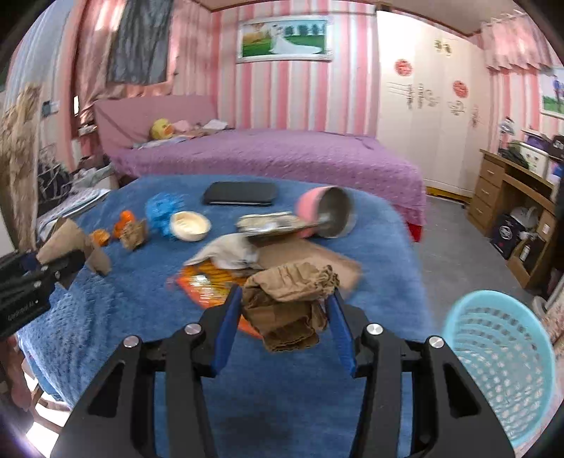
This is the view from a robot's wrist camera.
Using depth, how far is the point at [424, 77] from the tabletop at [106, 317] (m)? 2.81 m.
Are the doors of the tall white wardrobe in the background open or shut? The doors of the white wardrobe are shut.
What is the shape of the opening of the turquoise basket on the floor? Round
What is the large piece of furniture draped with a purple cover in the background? A bed
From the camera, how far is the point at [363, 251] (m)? 0.29 m.
